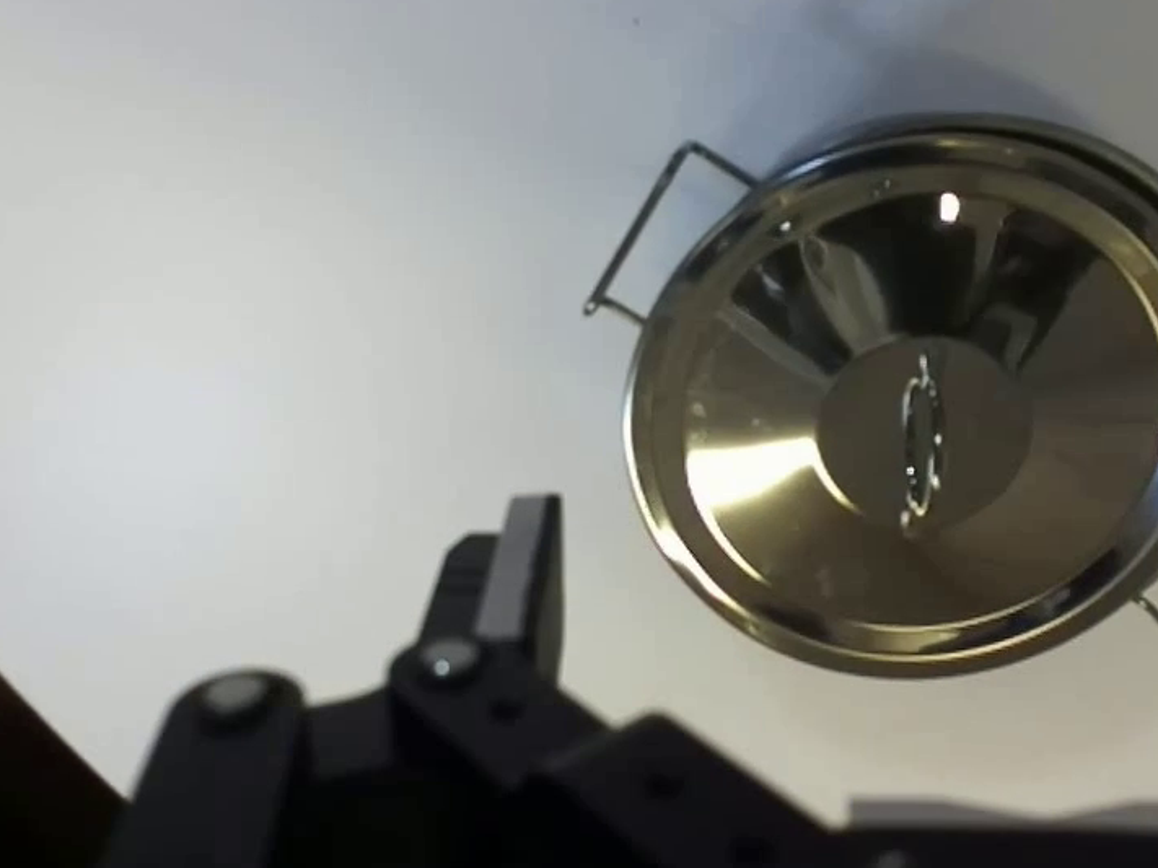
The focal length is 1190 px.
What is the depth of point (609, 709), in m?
0.283
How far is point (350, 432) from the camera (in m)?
0.256
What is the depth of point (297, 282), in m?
0.243
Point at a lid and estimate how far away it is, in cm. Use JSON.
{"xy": [943, 372], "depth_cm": 20.2}
